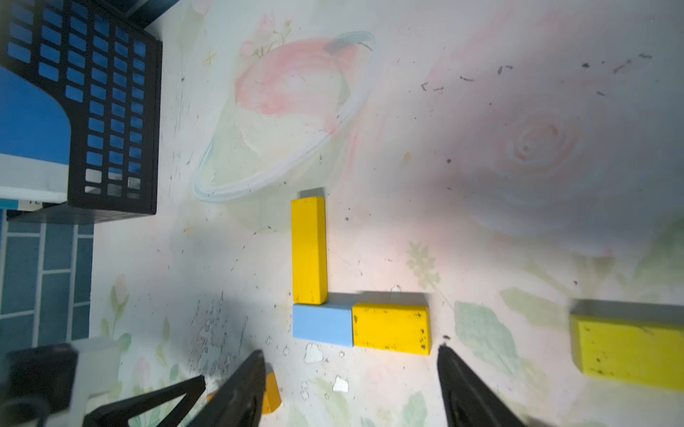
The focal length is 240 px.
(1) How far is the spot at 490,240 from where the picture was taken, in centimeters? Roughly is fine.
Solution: 17 centimeters
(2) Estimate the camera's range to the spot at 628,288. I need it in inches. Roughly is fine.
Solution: 6 inches
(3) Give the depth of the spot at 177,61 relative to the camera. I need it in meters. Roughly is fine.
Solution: 0.37 meters
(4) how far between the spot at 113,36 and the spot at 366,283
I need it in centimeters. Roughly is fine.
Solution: 48 centimeters
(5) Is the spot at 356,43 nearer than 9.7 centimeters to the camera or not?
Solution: no
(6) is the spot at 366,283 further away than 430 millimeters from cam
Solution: no
